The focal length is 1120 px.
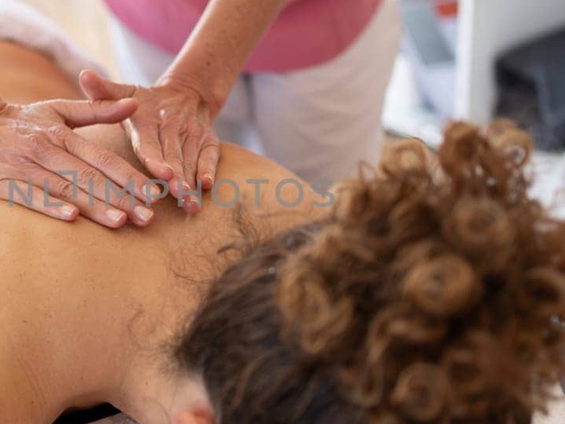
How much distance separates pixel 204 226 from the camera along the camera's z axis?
46.9 inches

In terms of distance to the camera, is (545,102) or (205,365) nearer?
(205,365)

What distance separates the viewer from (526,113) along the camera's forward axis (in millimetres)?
2566

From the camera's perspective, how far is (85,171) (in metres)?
1.17

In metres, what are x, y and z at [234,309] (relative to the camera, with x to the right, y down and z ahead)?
(-0.04, 0.08, 0.97)

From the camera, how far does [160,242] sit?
45.9 inches

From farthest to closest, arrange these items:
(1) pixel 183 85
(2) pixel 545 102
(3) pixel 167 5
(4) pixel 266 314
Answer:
(2) pixel 545 102
(3) pixel 167 5
(1) pixel 183 85
(4) pixel 266 314

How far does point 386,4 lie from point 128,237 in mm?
830

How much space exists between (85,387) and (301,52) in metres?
0.76

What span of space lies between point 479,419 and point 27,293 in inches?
18.0

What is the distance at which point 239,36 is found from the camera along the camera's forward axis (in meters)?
1.36

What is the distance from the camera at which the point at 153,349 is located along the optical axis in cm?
111

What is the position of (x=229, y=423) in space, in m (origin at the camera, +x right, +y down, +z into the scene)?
(-0.04, 0.18, 0.94)

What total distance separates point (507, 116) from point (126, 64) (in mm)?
1046

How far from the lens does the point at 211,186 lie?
48.0 inches

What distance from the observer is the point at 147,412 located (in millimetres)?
1111

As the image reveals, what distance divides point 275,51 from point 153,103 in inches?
18.6

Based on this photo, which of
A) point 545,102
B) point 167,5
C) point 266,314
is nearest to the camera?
point 266,314

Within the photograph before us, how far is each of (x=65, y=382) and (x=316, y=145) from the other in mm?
807

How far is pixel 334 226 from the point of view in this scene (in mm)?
886

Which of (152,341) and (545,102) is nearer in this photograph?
(152,341)

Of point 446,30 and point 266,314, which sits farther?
point 446,30

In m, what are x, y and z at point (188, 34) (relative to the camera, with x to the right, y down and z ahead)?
(-0.14, -0.27, 1.73)
